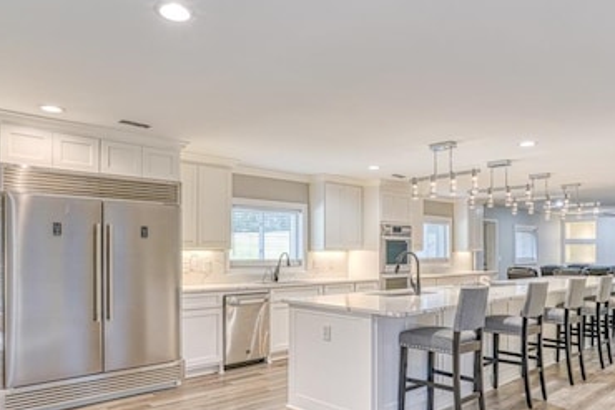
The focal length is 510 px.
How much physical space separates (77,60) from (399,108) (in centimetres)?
207

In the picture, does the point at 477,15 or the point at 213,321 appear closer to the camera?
the point at 477,15

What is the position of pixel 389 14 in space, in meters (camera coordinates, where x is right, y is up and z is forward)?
(0.36, 0.82, 2.32)

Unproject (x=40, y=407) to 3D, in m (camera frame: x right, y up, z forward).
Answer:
(-2.08, -1.59, 3.93)

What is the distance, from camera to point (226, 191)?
5.75m

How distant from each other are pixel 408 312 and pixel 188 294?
2.56 meters

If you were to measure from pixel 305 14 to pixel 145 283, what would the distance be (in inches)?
120

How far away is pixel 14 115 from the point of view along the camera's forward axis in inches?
157

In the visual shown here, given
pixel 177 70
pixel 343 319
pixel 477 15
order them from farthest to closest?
pixel 343 319, pixel 177 70, pixel 477 15

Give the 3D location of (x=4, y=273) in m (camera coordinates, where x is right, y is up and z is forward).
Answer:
(-2.26, -0.52, 3.89)

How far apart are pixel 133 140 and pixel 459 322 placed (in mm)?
3162

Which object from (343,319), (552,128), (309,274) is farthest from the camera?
(309,274)

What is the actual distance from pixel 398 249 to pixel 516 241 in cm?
515

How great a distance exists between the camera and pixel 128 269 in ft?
14.6

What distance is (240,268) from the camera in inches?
243

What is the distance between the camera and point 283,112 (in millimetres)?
3896

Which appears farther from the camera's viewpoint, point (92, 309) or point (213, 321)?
point (213, 321)

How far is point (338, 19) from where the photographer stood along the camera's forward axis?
238cm

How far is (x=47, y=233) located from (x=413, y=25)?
3.17 metres

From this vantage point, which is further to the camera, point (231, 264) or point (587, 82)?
point (231, 264)

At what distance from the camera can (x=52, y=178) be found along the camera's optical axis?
13.8ft

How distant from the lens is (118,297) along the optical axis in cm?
438

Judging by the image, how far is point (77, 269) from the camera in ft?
13.7
